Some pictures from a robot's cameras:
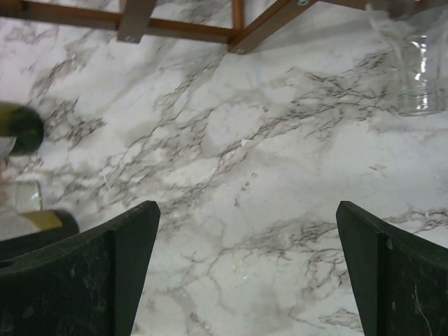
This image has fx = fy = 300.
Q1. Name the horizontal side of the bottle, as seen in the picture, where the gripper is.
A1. Right.

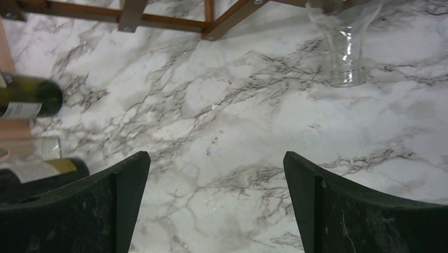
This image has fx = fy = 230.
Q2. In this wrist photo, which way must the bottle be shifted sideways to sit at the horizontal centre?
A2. Right.

